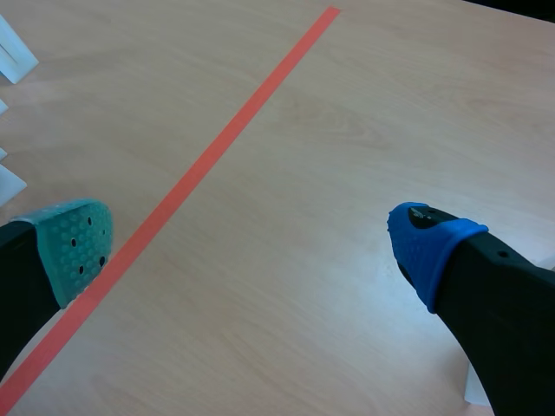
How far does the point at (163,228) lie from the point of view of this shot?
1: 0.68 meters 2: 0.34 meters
2
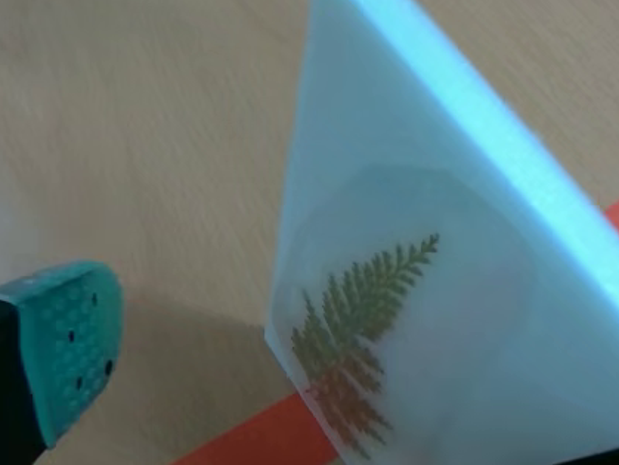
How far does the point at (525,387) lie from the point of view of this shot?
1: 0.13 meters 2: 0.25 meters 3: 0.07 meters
3
